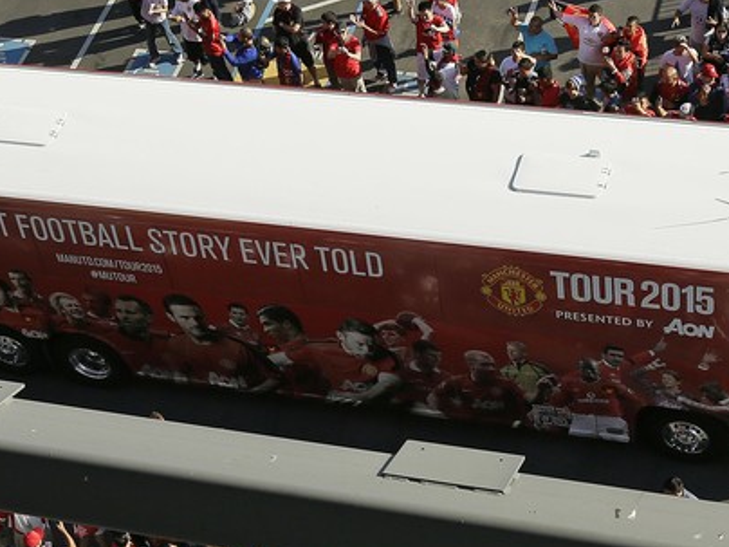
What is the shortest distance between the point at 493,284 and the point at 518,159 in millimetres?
1550

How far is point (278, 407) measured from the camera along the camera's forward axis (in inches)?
836

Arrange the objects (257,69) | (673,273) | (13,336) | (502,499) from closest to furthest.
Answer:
(502,499) < (673,273) < (13,336) < (257,69)

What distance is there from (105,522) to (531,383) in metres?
15.2

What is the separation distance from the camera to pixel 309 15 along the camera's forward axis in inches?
1081

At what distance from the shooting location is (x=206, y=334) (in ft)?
67.0

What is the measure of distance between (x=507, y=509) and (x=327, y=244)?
14473mm

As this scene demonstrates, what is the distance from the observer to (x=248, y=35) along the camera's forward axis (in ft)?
82.6

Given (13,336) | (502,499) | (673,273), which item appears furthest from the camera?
(13,336)

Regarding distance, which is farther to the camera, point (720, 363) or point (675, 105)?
point (675, 105)

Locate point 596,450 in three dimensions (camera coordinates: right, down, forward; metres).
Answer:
(2.91, 2.22, 20.13)

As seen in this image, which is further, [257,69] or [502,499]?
[257,69]

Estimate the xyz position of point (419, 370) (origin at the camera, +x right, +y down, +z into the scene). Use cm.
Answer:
(67, 120, 1971)

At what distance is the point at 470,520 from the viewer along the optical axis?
158 inches

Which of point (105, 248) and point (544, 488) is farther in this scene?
point (105, 248)

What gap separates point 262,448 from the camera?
418 cm

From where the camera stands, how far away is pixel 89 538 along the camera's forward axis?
64.1 feet

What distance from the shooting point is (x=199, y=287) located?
1964 centimetres

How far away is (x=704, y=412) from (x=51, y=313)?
27.5ft

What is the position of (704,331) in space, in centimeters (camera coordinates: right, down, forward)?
(379, 64, 1790)

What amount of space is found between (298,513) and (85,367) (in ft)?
58.9

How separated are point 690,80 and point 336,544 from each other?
64.8 ft

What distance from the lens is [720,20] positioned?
79.4 feet
